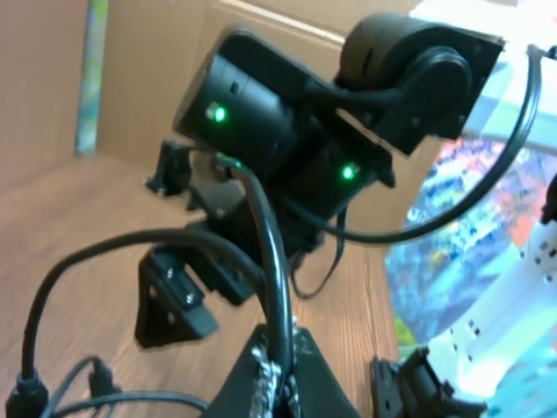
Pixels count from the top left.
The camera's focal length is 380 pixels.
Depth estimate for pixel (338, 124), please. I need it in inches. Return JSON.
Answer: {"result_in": 9.0}
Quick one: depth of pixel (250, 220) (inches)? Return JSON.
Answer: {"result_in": 10.1}
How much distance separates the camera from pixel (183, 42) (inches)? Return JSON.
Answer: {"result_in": 33.4}
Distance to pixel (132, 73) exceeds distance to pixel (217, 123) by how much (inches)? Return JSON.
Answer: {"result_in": 27.0}
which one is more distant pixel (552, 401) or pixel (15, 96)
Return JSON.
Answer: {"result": "pixel (552, 401)"}
